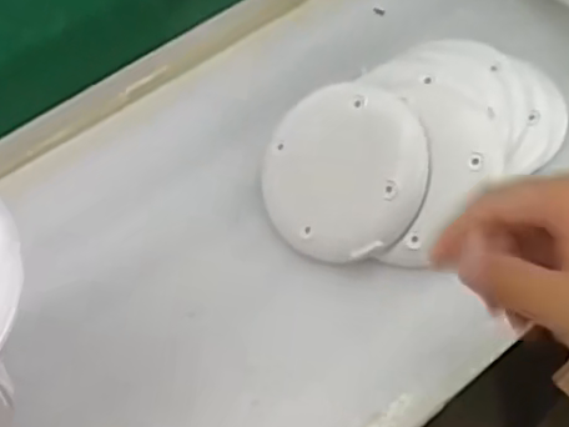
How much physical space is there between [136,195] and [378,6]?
0.248 metres

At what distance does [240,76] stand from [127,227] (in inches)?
6.03

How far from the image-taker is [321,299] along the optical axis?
1.507 ft

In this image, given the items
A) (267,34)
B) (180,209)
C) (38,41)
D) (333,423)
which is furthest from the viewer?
(38,41)

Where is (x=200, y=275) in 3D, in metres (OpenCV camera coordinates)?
(-0.051, 0.038, 0.473)

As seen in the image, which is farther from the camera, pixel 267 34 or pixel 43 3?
pixel 43 3

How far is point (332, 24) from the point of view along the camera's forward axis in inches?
23.68

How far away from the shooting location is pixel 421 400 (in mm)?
427

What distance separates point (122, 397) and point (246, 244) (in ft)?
0.386

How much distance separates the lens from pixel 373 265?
0.472 m

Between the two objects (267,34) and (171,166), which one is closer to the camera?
(171,166)

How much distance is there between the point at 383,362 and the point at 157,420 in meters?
0.130

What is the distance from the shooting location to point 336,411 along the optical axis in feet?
1.398

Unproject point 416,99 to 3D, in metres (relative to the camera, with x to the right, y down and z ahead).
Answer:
(0.080, -0.069, 0.461)

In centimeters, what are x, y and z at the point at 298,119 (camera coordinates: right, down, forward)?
(0.9, -5.9, 48.3)

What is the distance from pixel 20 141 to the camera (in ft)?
1.812

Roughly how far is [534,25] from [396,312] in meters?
0.277

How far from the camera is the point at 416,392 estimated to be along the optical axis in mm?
431

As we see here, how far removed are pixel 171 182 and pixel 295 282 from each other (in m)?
0.114

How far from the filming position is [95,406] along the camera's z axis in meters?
0.430

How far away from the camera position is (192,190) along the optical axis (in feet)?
1.688

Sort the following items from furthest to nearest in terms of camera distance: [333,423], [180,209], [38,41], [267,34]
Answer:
[38,41], [267,34], [180,209], [333,423]

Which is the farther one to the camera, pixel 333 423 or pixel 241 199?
pixel 241 199
